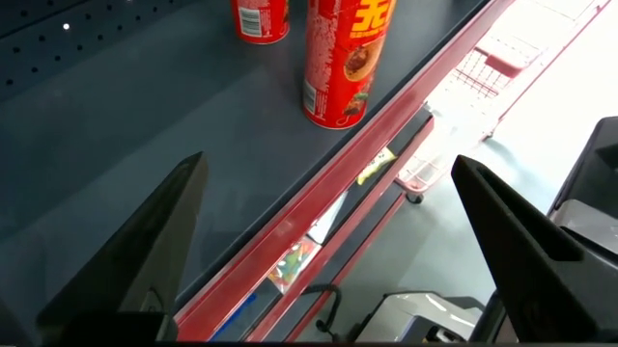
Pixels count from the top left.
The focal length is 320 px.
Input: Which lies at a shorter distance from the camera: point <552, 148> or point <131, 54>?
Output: Point <131, 54>.
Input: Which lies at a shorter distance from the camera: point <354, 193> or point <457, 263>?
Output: Point <354, 193>.
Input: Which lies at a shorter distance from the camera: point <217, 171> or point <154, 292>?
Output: Point <154, 292>.
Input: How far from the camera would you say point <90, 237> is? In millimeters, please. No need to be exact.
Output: 261 mm.
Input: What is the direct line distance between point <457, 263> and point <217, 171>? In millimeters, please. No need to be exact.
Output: 1226 mm.
